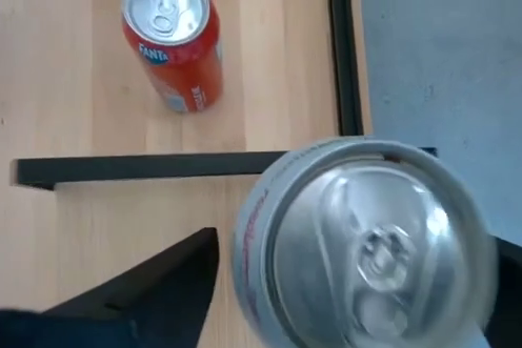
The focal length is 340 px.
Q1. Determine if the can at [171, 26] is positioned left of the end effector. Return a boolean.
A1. true

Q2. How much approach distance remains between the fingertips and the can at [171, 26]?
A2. Something like 14.7 cm.

